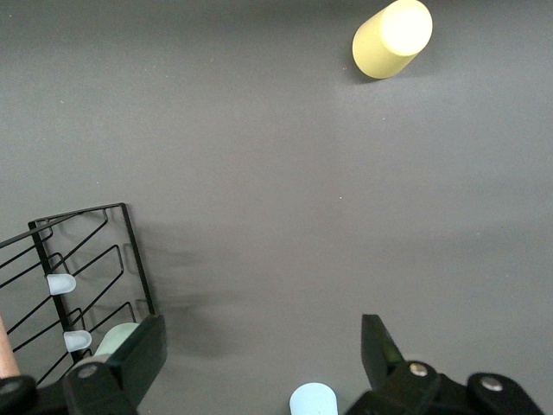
### Between the spot at 192,100 and the spot at 507,344, how much farther out is the latter?
Around 13.8 cm

